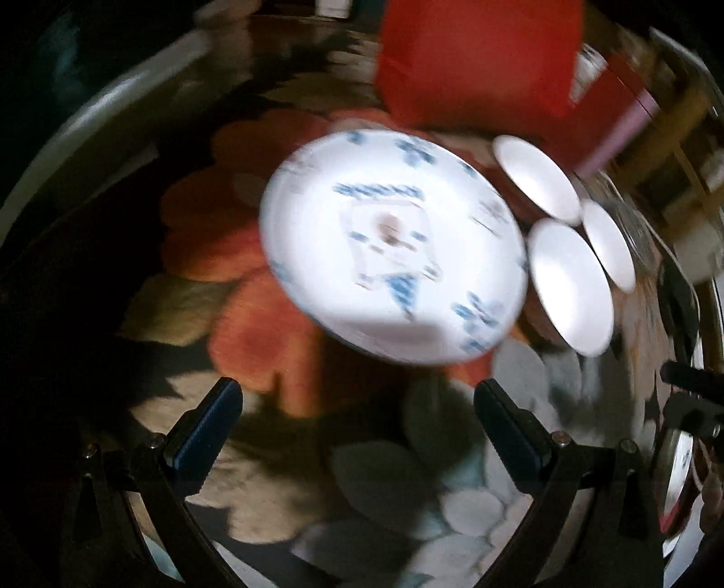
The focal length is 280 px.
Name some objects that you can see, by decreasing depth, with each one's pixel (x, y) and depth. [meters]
1. white bowl: [537, 178]; 0.239 m
2. white bowl: [570, 284]; 0.202 m
3. white bowl: [393, 244]; 0.197 m

